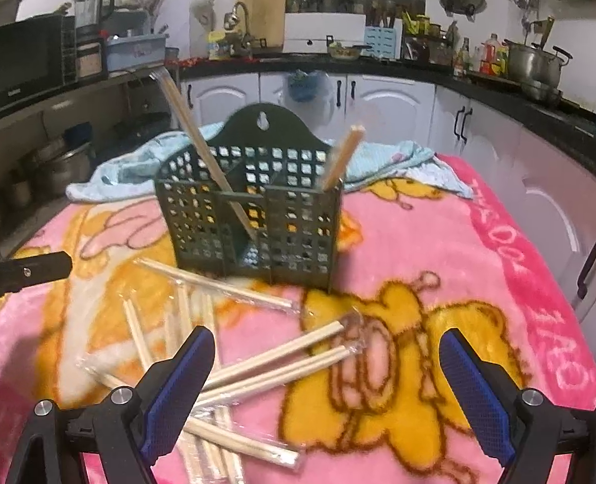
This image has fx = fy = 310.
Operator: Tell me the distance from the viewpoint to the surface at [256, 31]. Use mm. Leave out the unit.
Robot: 1605
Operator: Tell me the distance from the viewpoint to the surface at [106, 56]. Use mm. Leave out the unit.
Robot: 861
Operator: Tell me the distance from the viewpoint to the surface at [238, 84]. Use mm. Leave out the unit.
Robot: 1349
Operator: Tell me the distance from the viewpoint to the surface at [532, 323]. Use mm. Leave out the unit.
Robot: 240
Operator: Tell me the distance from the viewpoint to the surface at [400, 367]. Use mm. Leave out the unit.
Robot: 223
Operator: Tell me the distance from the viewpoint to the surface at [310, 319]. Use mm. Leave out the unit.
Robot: 269
